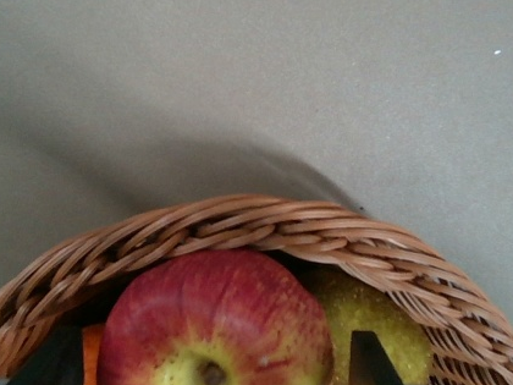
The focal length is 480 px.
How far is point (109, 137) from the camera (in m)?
0.21
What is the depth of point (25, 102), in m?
0.20
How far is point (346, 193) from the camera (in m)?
0.22
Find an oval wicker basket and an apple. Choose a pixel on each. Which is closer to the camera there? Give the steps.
Oval wicker basket: at (483, 363), depth ≈ 18.7 cm
Apple: at (214, 370), depth ≈ 13.4 cm
Comparison: 13.4 < 18.7
Closer: apple
